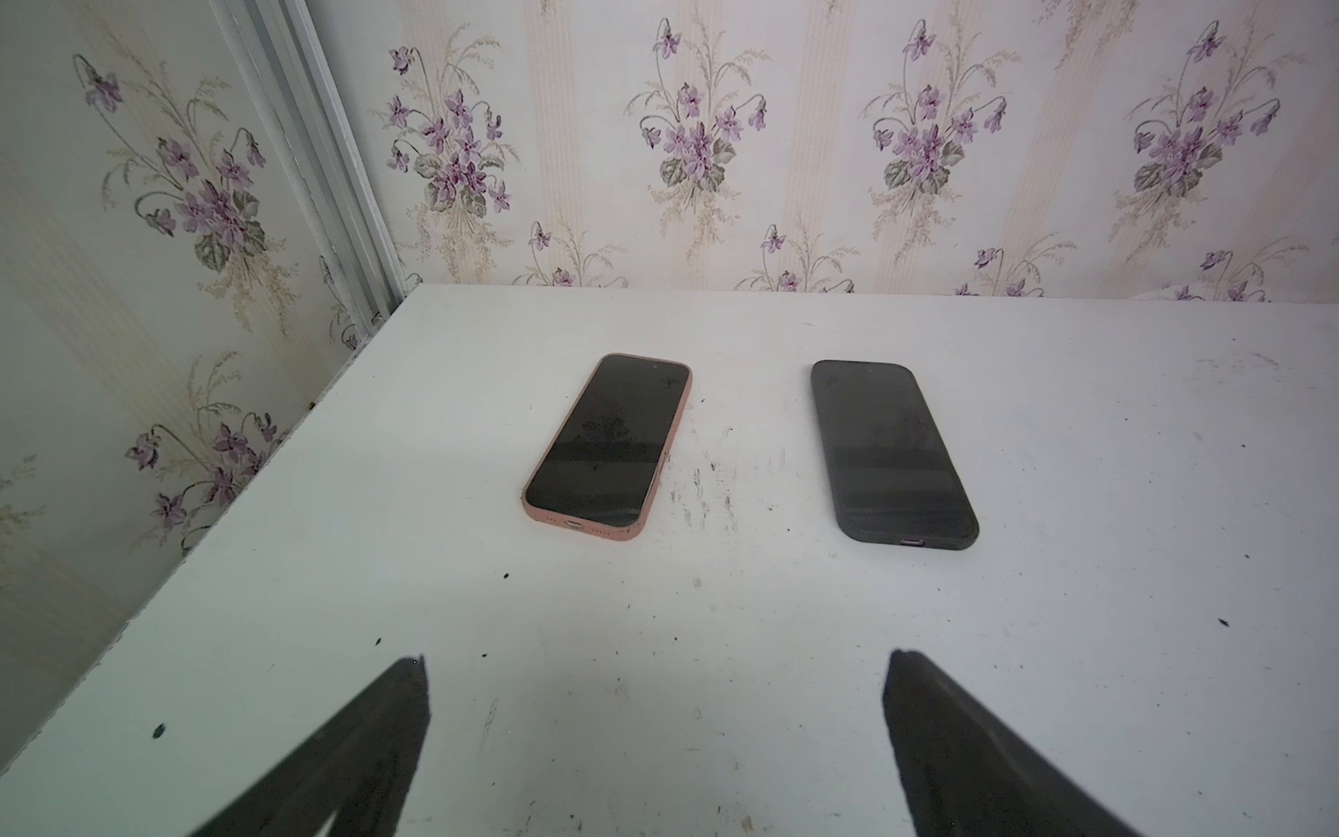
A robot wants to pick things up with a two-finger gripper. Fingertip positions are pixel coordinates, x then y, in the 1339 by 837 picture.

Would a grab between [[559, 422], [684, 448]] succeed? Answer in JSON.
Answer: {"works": true}

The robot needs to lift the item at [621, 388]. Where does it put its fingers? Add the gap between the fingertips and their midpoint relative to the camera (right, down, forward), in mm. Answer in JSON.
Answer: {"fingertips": [[566, 411], [688, 437]], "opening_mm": 90, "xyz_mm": [-24, 7, 327]}

